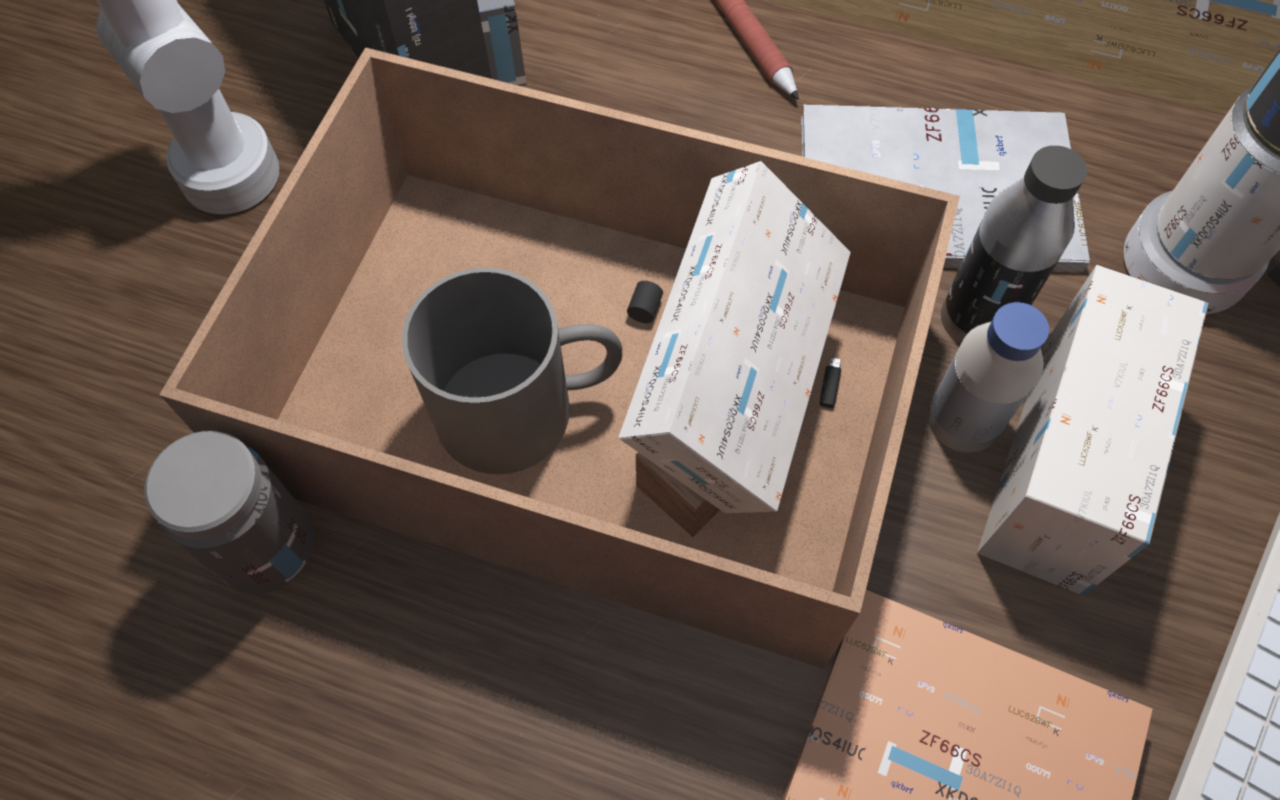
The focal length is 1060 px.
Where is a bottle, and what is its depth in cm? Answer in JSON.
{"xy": [989, 378], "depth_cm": 60.2}
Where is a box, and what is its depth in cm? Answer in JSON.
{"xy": [502, 40], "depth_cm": 77.4}
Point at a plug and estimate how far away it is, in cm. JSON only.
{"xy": [830, 383], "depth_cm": 69.1}
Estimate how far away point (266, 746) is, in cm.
60.1
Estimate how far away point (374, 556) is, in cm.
65.0
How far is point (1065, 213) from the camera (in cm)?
59.7
